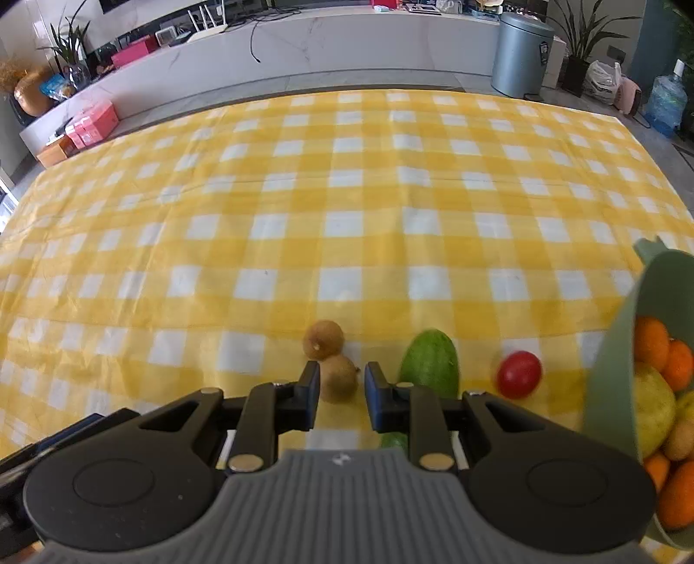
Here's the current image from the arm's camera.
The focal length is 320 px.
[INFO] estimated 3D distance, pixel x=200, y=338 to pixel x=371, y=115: 294 millimetres.
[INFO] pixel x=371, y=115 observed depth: 331 millimetres.
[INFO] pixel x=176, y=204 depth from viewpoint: 283 millimetres.
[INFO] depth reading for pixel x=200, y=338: 207 millimetres.
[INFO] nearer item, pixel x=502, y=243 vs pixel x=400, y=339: Pixel x=400, y=339.
